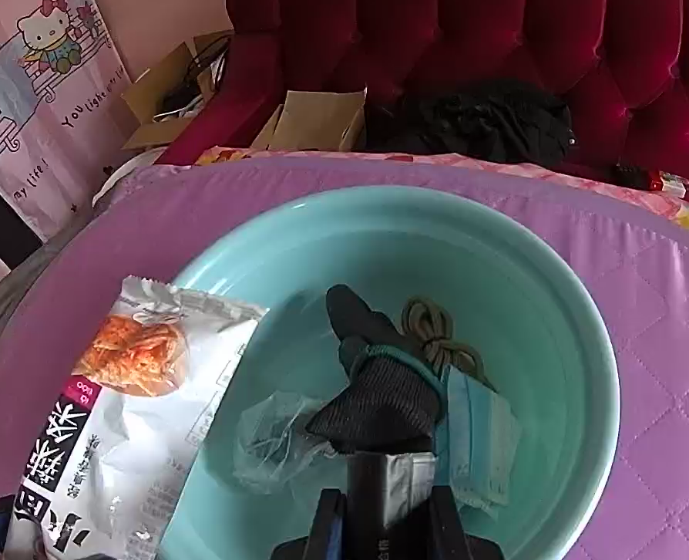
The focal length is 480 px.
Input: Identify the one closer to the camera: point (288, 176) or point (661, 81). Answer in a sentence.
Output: Of point (288, 176) and point (661, 81), the shallower in depth is point (288, 176).
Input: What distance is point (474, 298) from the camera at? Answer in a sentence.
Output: The estimated depth of point (474, 298) from the camera is 12 inches.
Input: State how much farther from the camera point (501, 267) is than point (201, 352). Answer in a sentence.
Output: Subtracting the depth of point (201, 352) from that of point (501, 267) gives 5 inches.
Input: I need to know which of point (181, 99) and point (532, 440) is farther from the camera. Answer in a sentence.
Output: Of the pair point (181, 99) and point (532, 440), the one farther out is point (181, 99).
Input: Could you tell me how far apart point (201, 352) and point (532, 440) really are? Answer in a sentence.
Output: The actual distance between point (201, 352) and point (532, 440) is close to 8 inches.
